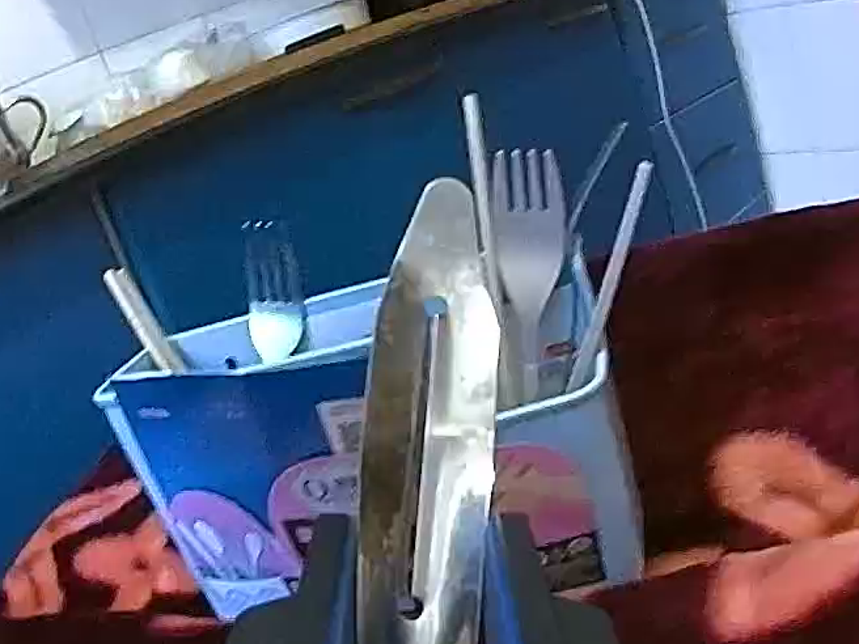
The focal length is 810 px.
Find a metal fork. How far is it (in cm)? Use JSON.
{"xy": [527, 174], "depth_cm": 28.0}
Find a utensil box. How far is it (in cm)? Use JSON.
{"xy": [242, 452], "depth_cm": 26.9}
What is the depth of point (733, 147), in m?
1.42
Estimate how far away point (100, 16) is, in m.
1.14
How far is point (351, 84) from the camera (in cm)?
86.2
